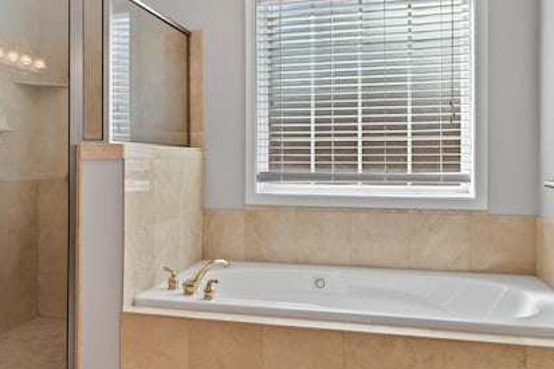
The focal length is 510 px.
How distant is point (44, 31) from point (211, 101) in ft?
3.71

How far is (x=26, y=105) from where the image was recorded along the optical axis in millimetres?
1949

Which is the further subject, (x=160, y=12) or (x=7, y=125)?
(x=160, y=12)

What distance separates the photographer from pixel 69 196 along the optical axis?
2.02 m

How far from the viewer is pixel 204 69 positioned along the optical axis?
294 cm

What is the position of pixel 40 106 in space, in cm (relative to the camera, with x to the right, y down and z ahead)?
(-95, -31, 197)

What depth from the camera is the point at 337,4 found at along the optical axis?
9.27 ft

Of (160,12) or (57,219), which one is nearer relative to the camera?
(57,219)

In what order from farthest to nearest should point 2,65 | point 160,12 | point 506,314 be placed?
point 160,12, point 506,314, point 2,65

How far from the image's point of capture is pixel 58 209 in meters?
2.02

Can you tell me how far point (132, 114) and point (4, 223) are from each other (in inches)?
28.5

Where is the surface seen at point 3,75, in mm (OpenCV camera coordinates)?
(-1071, -425, 1903)

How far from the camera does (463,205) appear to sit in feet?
8.88

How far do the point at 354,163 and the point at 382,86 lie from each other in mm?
442

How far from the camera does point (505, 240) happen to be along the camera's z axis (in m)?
2.67

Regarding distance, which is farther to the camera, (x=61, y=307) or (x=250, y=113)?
(x=250, y=113)

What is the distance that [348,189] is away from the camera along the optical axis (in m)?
2.86

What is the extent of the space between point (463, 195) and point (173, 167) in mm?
1521

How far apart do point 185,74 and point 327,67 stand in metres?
0.82

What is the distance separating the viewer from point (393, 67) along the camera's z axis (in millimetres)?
2769

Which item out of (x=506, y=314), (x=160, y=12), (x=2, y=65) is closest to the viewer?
(x=2, y=65)

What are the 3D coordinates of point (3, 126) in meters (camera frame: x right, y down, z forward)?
(-1.08, -0.23, 1.92)

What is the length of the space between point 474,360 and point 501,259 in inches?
39.4
